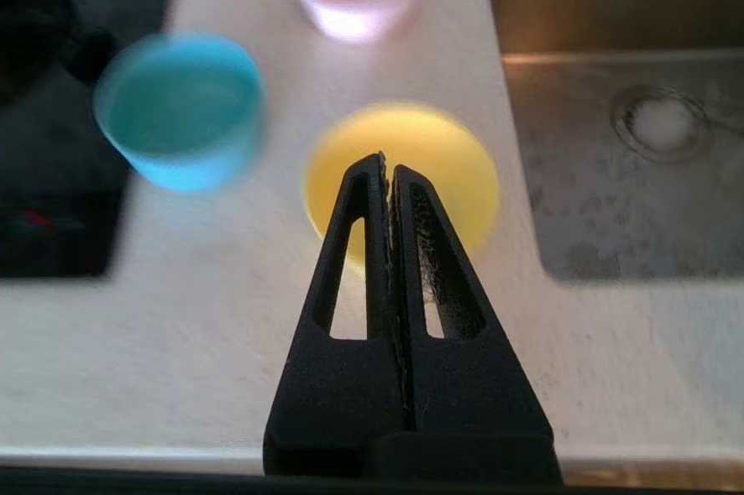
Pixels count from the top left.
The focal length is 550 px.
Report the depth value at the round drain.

Around 63.8 cm.

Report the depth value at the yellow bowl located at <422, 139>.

Around 38.2 cm.

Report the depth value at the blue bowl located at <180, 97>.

Around 43.9 cm.

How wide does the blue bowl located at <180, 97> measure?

Somewhere near 12.0 cm.

